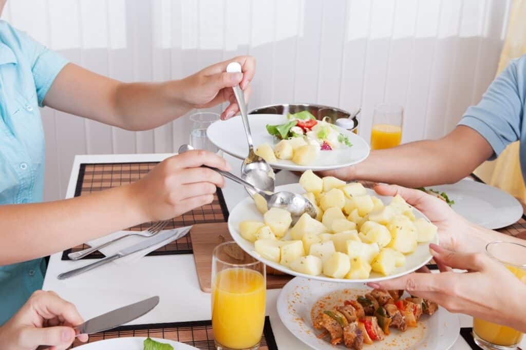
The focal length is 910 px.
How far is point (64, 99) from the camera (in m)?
1.814
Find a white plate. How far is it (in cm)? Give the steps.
Pixel: (255, 215)
Edges: (228, 221), (427, 262)
Span in pixels = √((427 - 228)² + (262 - 221)²) = 203 px
Real span ≈ 28.4 cm
Distance = focal length · real span / span in pixels = 910 · 28.4 / 203 = 127.3 cm
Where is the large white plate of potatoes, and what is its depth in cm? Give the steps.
Pixel: (335, 233)
Edges: (228, 225), (436, 239)
Span in pixels = √((436 - 228)² + (239 - 225)²) = 208 px
Real span ≈ 29.2 cm
Distance = focal length · real span / span in pixels = 910 · 29.2 / 208 = 127.8 cm
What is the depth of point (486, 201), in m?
1.705
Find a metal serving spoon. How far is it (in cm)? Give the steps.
Pixel: (271, 198)
Edges: (179, 150), (315, 216)
Span in pixels = √((315 - 179)² + (216 - 150)²) = 151 px
Real span ≈ 23.0 cm
Distance = focal length · real span / span in pixels = 910 · 23.0 / 151 = 138.6 cm
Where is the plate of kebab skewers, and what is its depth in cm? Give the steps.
Pixel: (364, 318)
Edges: (277, 305), (458, 330)
Span in pixels = √((458 - 277)² + (330 - 305)²) = 183 px
Real span ≈ 25.8 cm
Distance = focal length · real span / span in pixels = 910 · 25.8 / 183 = 128.3 cm
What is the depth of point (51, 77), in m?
1.773
